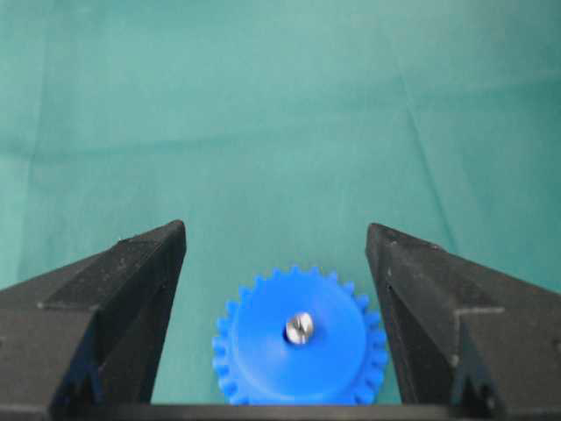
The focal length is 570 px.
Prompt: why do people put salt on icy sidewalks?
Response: Salt lowers the freezing point of water, so the ice melts.

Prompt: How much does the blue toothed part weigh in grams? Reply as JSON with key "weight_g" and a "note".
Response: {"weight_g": null, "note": "can't tell weight from a photo"}

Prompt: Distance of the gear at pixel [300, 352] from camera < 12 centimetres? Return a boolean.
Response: False

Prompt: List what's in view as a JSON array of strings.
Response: ["blue gear", "small shiny metal piece at the gear's center", "two dark gripper fingers", "green cloth-like surface with creases"]

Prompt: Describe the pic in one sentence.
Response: Two dark gripper fingers are positioned on either side of a blue gear with a shiny metal center, over a creased green surface.

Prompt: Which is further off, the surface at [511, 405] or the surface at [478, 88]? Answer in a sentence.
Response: The more distant is the surface at [478, 88].

